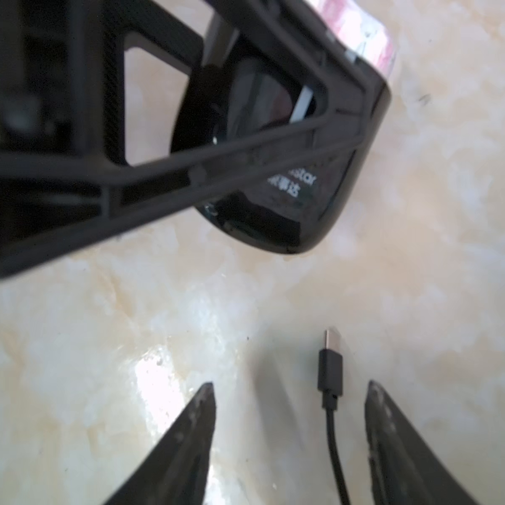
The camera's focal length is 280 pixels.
Which side of the fingers is the USB-C plug at x=330, y=371 on, and how far over? Tell me briefly.
=> Roughly 1.6 cm right for the USB-C plug at x=330, y=371.
